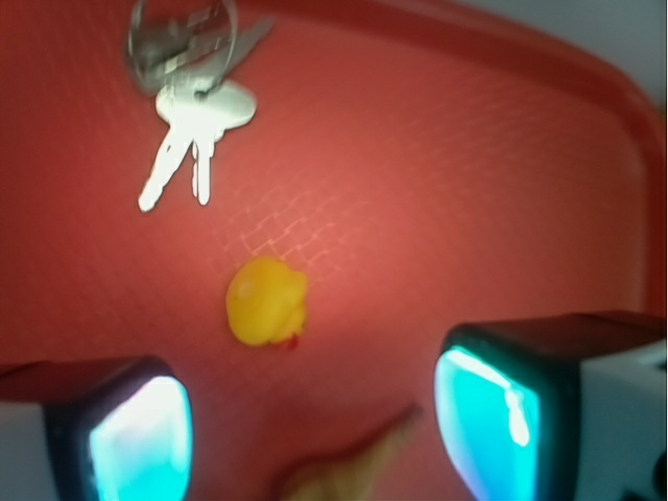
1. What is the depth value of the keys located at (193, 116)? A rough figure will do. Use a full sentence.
The distance between the lens and the keys located at (193, 116) is 0.14m.
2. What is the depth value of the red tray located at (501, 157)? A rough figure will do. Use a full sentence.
The distance between the lens and the red tray located at (501, 157) is 0.16m.
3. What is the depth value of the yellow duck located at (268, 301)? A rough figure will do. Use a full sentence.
The distance between the lens and the yellow duck located at (268, 301) is 0.12m.
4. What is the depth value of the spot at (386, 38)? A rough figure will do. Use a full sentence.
The distance between the lens and the spot at (386, 38) is 0.16m.
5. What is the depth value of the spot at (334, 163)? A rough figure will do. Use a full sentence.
The distance between the lens and the spot at (334, 163) is 0.15m.
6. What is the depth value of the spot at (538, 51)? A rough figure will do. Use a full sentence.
The distance between the lens and the spot at (538, 51) is 0.16m.
